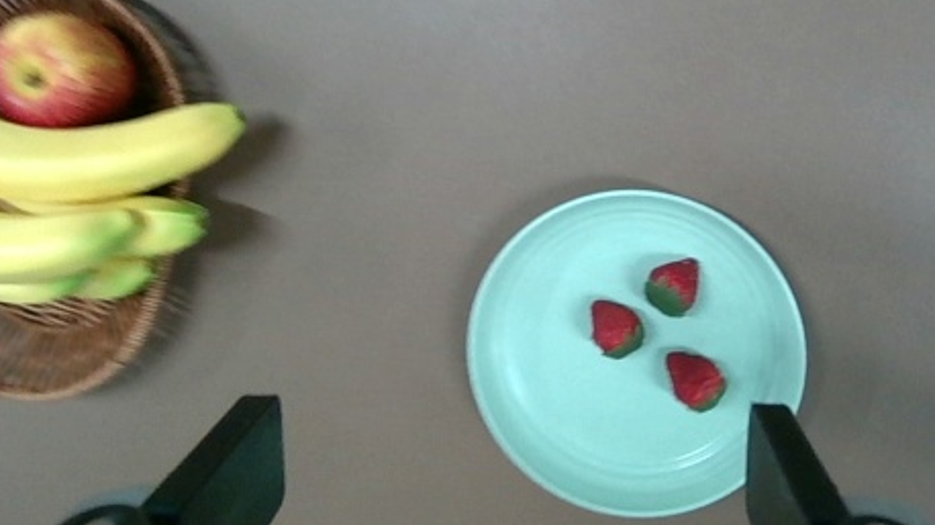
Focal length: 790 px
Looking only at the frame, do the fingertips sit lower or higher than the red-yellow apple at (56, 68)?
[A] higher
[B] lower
B
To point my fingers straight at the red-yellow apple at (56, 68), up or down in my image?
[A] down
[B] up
B
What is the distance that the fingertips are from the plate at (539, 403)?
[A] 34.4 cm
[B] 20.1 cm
A
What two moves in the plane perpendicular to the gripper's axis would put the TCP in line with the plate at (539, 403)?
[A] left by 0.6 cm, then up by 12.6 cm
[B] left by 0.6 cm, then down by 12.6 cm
B
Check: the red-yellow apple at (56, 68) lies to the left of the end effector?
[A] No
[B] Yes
B
